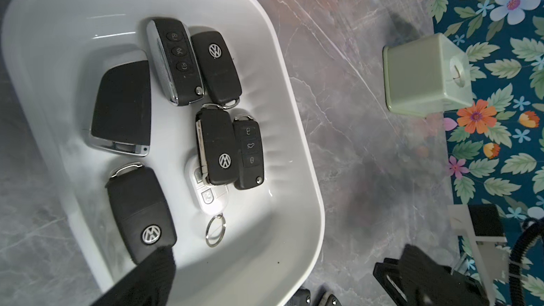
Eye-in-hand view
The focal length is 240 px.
Input: would 200 millimetres of forward travel leave the gripper short of the white remote
Reply YES or NO.
Output: NO
Input: Identify whether the end effector should move up or down in the wrist image to point at the car key at (215, 60).
Output: up
Input: How far in front of the end effector tip, along its axis, is the car key at (215, 60), in mm? Just the number.
Output: 159
Input: For the white remote, what's the left/right correction for the gripper, in mm? Just the number. Count left as positive.
Output: +73
